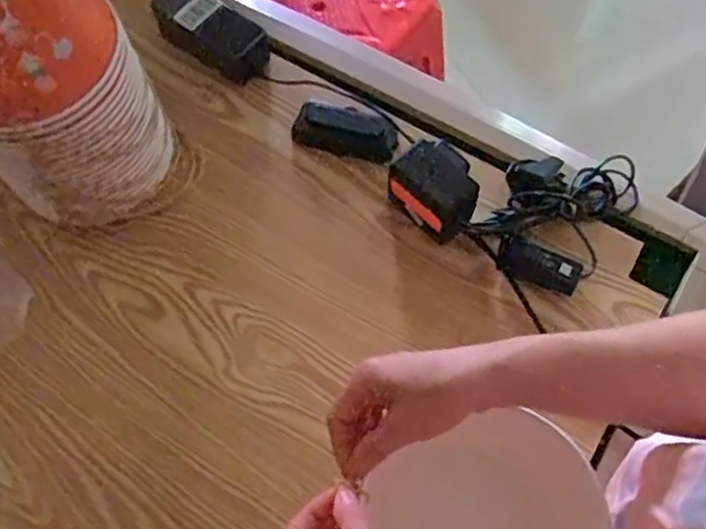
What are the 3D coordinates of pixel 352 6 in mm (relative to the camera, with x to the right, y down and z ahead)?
(-1, -398, 1034)

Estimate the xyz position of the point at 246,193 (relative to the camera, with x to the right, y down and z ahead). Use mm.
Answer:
(-112, -75, 702)

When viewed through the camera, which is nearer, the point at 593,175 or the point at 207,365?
the point at 207,365

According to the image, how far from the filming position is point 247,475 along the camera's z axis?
0.580 meters

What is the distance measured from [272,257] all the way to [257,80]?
212 mm

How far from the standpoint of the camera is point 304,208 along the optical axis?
69.4 cm

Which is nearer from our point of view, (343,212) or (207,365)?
(207,365)

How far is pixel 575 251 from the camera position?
63.8 centimetres

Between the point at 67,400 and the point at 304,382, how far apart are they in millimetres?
216

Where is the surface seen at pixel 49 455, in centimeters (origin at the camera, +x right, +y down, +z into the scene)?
(-26.8, 16.9, 59.1)

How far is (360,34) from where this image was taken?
1008 mm

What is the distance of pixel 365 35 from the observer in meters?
1.011

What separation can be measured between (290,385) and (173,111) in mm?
338

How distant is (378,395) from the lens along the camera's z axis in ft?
1.412

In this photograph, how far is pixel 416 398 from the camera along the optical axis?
16.63 inches

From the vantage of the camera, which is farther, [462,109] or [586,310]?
[462,109]

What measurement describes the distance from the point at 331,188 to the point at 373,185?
4.4 cm

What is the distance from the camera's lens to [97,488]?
0.578m

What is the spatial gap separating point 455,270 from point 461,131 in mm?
172

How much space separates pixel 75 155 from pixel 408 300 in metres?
0.329

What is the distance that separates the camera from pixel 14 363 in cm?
61.8
